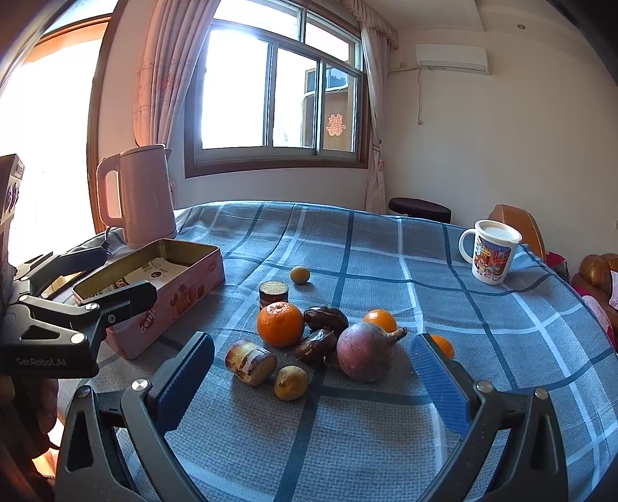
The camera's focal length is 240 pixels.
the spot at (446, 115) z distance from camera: 1.78 m.
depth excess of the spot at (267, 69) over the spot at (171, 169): 0.23 m.
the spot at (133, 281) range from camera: 0.30 m.
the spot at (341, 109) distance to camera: 1.95 m.
